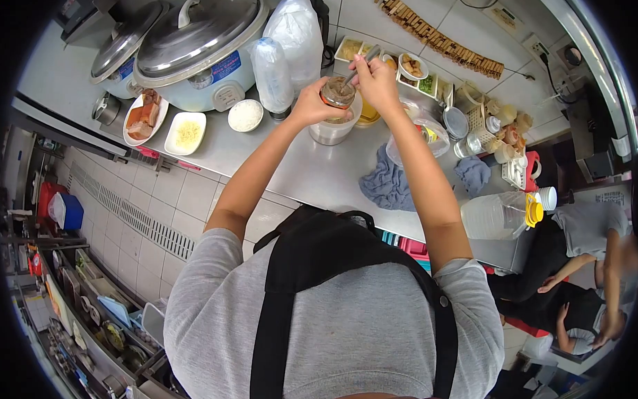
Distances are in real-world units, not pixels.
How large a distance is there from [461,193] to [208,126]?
90.6cm

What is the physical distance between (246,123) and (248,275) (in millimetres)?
470

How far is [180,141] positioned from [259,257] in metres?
0.58

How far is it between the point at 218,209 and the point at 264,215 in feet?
3.48

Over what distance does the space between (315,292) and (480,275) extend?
8.98 inches

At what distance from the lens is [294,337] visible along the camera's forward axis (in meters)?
0.15

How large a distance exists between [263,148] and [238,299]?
266 mm

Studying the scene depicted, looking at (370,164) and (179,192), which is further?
(179,192)

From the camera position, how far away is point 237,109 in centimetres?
54.9

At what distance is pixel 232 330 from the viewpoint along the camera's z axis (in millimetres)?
155

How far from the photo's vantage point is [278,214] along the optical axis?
1.41m

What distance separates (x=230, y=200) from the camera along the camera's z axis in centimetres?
35.0

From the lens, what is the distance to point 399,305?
0.20 m

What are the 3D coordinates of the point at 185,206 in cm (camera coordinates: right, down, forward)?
(-98.5, 4.8, 134.5)

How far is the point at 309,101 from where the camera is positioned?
384 mm

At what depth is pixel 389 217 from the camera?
61.8 centimetres

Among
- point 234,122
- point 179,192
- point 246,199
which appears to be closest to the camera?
point 246,199

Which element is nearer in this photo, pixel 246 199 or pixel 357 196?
pixel 246 199

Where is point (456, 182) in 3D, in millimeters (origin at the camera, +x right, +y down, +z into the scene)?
(496, -63, 651)

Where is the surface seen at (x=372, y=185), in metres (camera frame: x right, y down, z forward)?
(0.153, -0.042, 0.604)

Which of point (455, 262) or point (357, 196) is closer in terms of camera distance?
point (455, 262)

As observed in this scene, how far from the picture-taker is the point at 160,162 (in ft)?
3.94

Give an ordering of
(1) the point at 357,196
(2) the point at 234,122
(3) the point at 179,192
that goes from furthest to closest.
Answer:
(3) the point at 179,192 > (1) the point at 357,196 > (2) the point at 234,122
